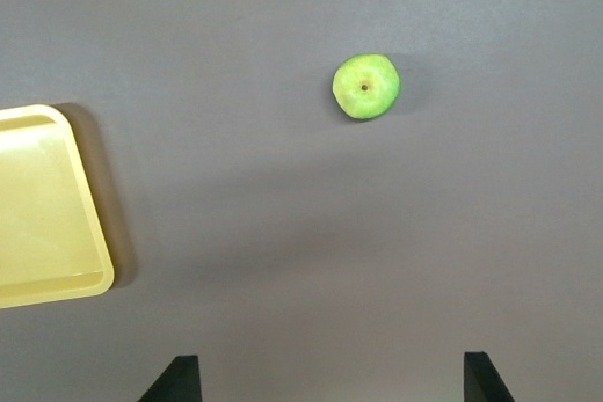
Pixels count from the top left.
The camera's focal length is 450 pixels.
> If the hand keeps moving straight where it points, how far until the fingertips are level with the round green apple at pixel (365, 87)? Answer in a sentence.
Moving straight along its axis, the tool tip reaches the level of the round green apple at pixel (365, 87) after 0.369 m.
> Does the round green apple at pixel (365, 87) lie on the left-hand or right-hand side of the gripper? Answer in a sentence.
To center on the round green apple at pixel (365, 87), the arm must translate right.
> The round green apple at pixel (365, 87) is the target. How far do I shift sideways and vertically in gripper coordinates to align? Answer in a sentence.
To center the round green apple at pixel (365, 87) on the tool axis, the gripper moves 0.018 m right and 0.146 m up.
